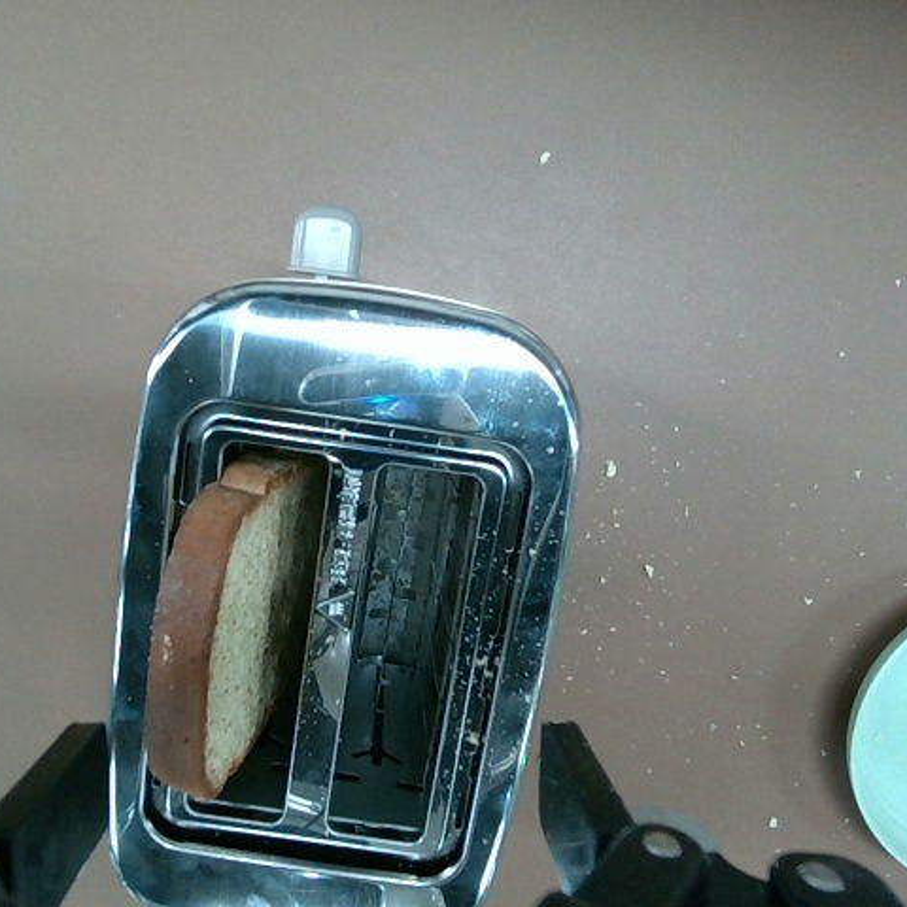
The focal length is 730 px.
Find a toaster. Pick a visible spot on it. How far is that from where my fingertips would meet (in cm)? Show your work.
Where the fingertips would meet: pixel (326, 738), depth ≈ 16.4 cm
Toaster: pixel (373, 794), depth ≈ 28.5 cm
Ahead = object depth - fingertip depth = 28.5 - 16.4 = 12.1 cm
Right of the fingertips ≈ 1.1 cm
Down from the fingertips ≈ 6.8 cm
Distance = √(ahead² + right² + down²) = √(12.1² + 1.1² + 6.8²) = 13.9 cm
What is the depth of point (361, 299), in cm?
23.5
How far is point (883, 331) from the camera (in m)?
0.409
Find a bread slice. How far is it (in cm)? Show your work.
Position in the image: (235, 599)
Edge pixels: (205, 798), (254, 454)
Size in the image = √((254 - 205)² + (798 - 454)²) = 347 px
True size ≈ 11.0 cm
Depth = focal length × true size / size in the image = 730 × 11.0 / 347 = 23.1 cm
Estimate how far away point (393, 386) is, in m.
0.236
